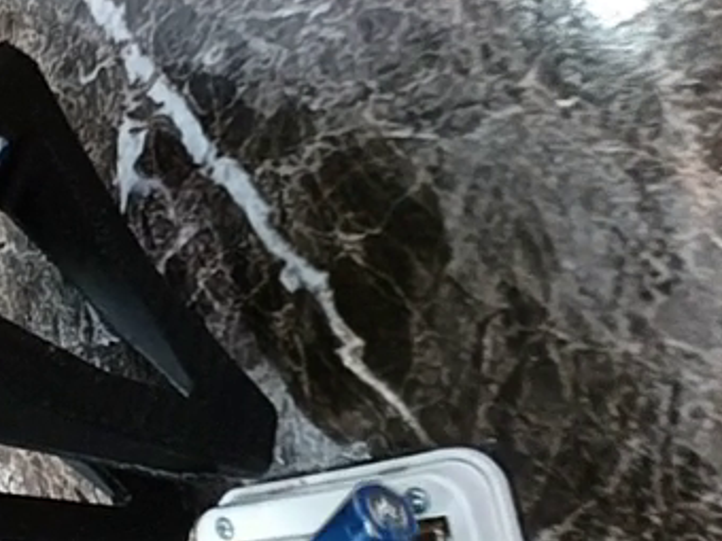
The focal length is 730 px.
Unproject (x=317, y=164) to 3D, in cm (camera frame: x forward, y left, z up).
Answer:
(12.5, 0.8, 1.8)

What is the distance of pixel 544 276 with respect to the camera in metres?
0.105

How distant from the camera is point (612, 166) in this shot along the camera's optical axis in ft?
0.329

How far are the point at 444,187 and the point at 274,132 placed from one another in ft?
0.117

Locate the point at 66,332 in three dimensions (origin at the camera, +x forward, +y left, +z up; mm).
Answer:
(158, 68, -14)

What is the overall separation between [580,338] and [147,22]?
11.3cm

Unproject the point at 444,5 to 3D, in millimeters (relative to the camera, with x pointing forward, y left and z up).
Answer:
(115, -14, 44)

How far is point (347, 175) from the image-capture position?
122 millimetres

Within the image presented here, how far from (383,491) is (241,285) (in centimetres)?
5.1

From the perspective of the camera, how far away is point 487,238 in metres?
0.110

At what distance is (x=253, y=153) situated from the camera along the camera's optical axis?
0.133 metres

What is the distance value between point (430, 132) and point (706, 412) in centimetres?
6.0

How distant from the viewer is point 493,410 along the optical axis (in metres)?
0.108

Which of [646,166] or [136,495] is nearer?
[646,166]

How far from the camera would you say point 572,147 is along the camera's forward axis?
103 mm

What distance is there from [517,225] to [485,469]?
0.037 meters

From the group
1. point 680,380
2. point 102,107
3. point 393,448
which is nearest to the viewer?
point 680,380

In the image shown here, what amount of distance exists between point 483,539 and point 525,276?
39mm

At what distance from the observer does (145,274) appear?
11.1cm

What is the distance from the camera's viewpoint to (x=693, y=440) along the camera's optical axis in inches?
3.65

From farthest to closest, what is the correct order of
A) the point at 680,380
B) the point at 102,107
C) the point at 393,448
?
the point at 102,107
the point at 393,448
the point at 680,380

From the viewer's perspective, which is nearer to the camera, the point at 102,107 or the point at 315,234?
the point at 315,234
